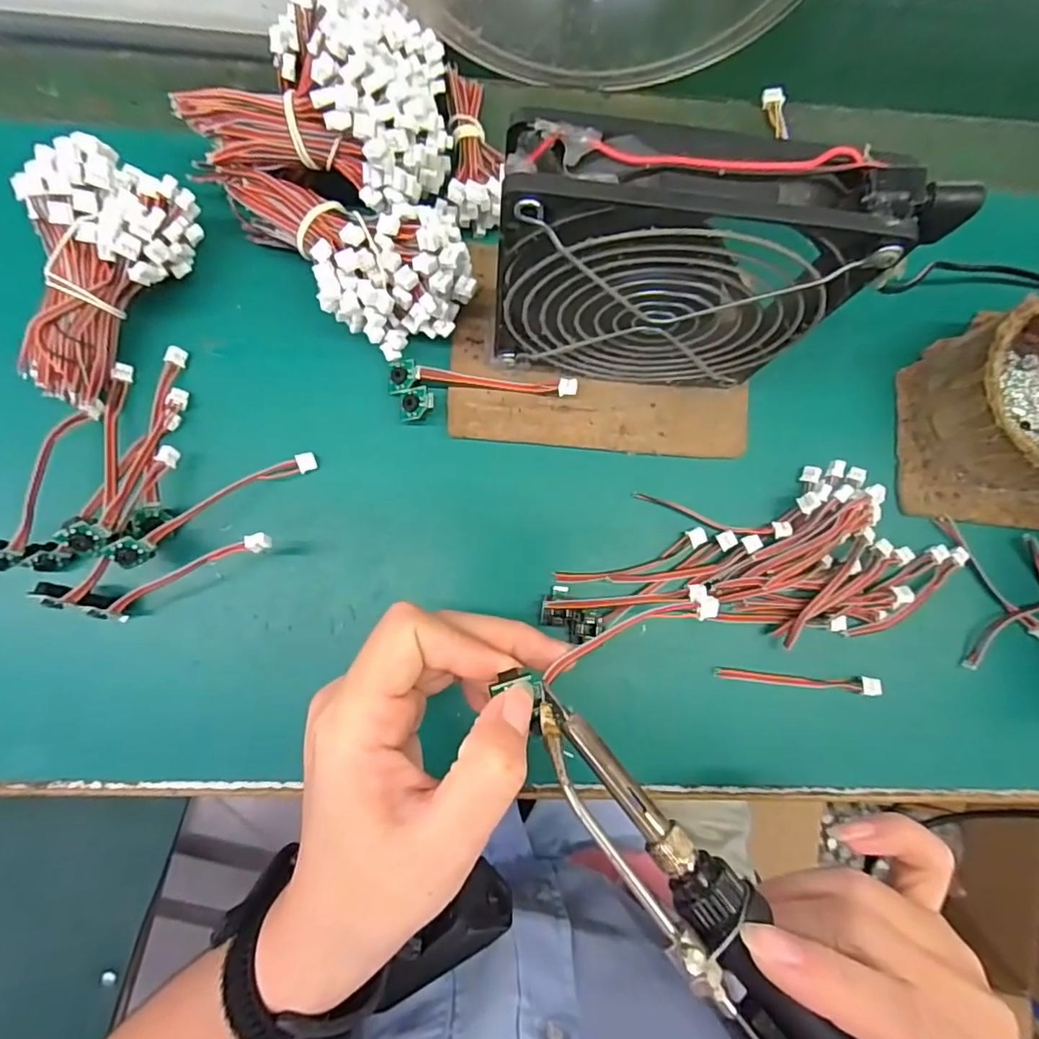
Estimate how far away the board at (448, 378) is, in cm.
26.5
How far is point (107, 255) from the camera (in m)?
0.222
